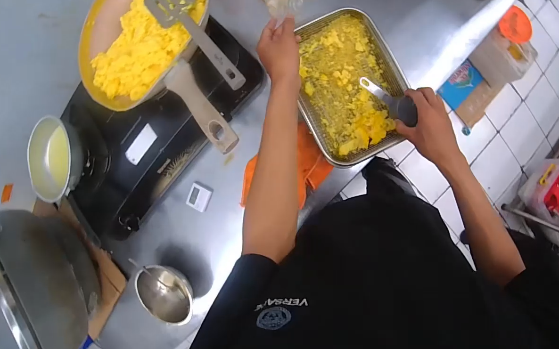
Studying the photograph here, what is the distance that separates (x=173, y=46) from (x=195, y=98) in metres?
0.151

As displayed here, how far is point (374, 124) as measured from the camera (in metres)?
0.553

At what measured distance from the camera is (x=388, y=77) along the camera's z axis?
0.554m

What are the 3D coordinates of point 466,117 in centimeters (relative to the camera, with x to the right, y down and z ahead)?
(99.4, -30.9, 129.2)

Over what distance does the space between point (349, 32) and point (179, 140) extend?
16.89 inches

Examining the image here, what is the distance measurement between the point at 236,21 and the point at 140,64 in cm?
29.8

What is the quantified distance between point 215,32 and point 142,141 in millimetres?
281

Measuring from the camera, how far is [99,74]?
48.6cm

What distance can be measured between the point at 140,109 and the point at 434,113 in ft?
1.890

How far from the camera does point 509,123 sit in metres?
1.262

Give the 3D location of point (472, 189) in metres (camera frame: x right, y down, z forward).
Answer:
(0.290, 0.025, 0.367)

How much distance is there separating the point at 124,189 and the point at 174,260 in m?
0.239

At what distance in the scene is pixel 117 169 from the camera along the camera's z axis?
61.9 cm

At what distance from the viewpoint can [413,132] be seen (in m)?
0.441

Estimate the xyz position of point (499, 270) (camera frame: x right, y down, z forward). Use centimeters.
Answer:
(31.4, 14.6, 31.4)

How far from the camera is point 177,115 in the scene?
1.832 ft

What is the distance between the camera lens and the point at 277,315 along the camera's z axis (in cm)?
24.3

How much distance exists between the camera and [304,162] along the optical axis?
0.599 metres
